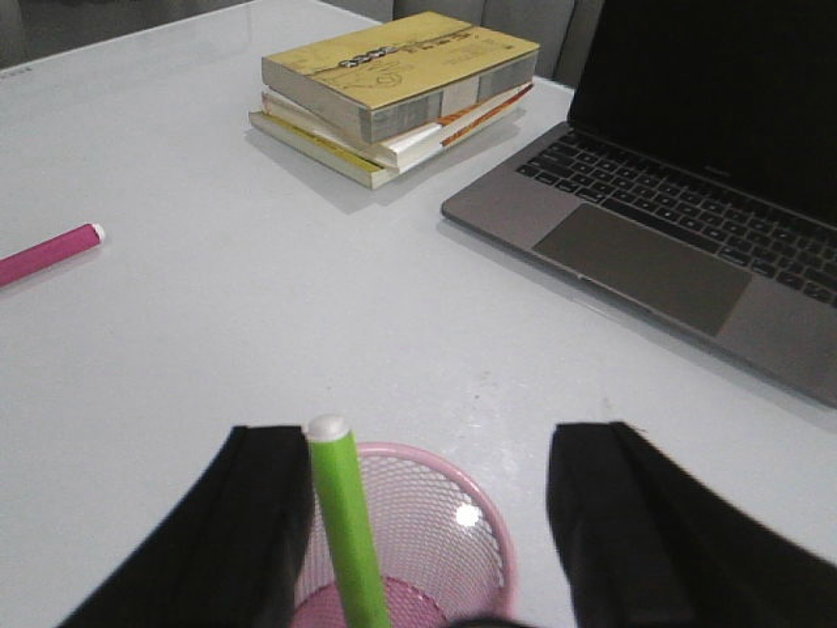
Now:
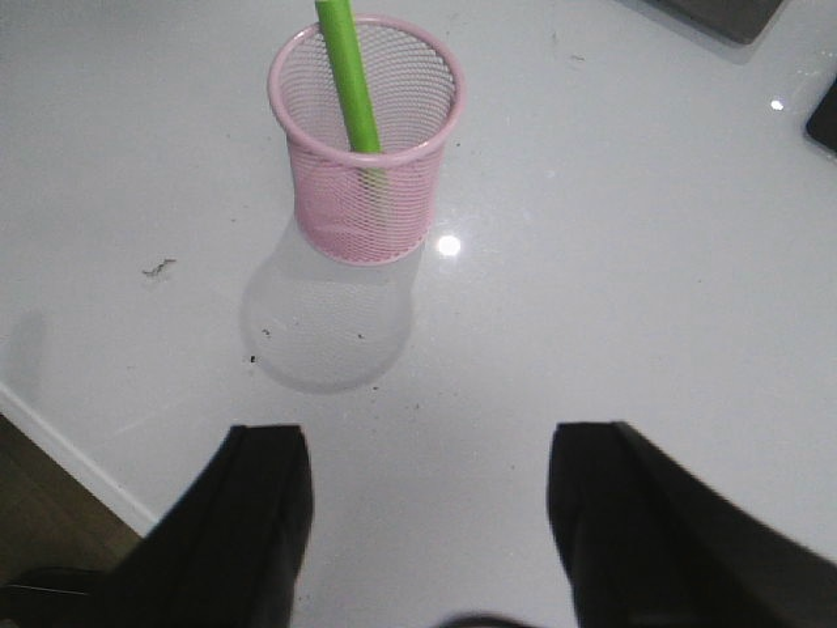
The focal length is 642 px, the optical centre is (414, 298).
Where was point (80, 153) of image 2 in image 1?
out of view
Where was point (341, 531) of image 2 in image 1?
out of view
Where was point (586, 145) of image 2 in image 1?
hidden
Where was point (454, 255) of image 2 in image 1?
out of view
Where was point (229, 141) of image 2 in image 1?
hidden
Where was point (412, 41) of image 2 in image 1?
[439, 477]
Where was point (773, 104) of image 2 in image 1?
out of view
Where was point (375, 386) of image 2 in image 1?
out of view
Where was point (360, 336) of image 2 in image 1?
out of view
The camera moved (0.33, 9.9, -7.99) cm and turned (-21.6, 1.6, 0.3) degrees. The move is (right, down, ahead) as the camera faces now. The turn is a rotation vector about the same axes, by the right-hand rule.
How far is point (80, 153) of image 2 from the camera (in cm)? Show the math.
In image 1: out of view, so can't triangulate
Estimated depth ≈ 37.9 cm
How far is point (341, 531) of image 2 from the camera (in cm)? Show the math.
In image 1: out of view, so can't triangulate
Estimated depth ≈ 29.8 cm
